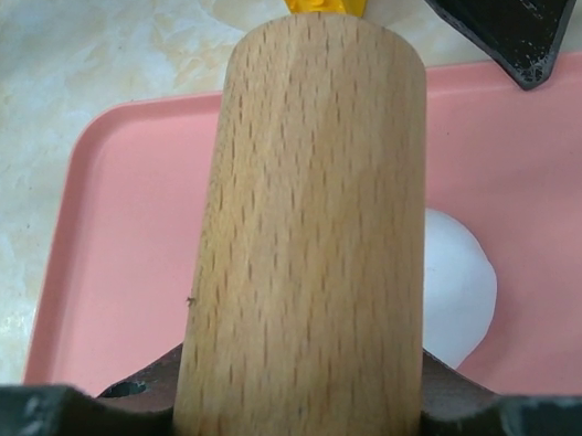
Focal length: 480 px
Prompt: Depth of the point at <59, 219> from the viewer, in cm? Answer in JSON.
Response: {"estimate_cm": 27.9}

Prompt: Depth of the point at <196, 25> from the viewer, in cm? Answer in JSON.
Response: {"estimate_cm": 30.5}

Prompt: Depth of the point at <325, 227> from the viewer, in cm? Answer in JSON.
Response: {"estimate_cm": 6.1}

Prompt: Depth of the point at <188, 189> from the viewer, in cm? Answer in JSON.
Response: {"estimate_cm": 26.6}

